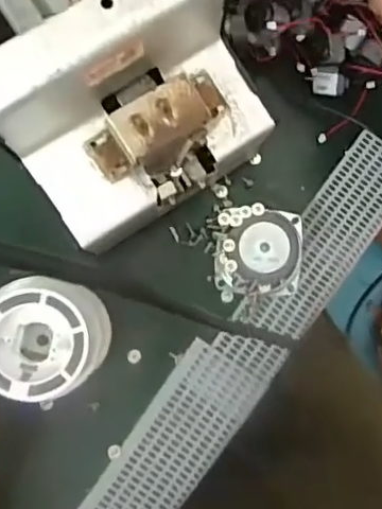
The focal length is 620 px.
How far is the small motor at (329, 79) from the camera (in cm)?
40.4
